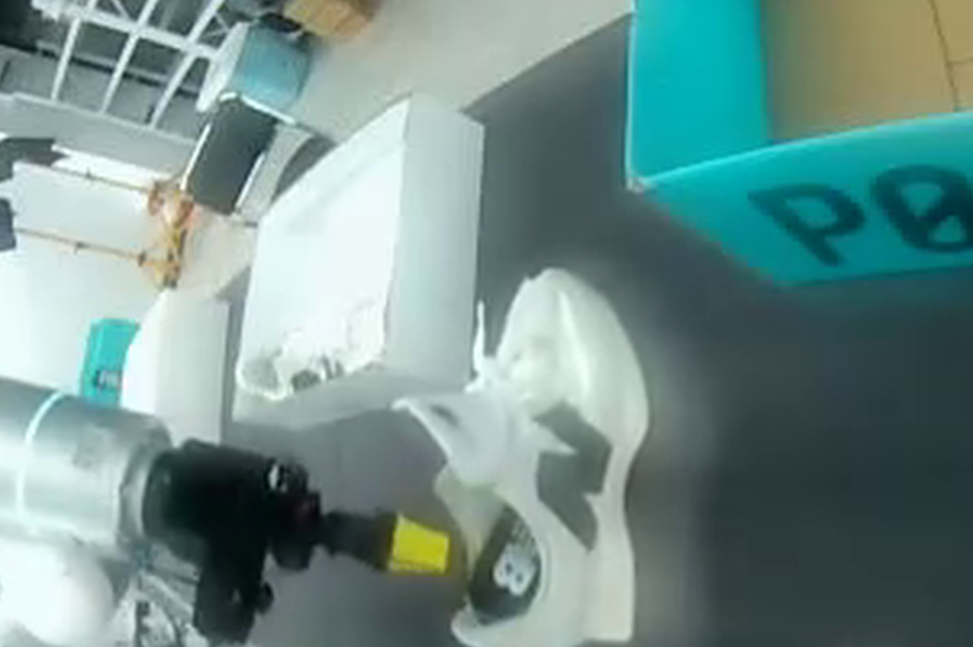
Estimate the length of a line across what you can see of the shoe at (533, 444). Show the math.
True size ≈ 24.7 cm
Edge pixels: (503, 320), (582, 642)
Size in the image = √((582 − 503)² + (642 − 320)²) = 332 px
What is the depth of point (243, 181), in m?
1.600
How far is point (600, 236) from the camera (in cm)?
54.3
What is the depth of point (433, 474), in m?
0.655
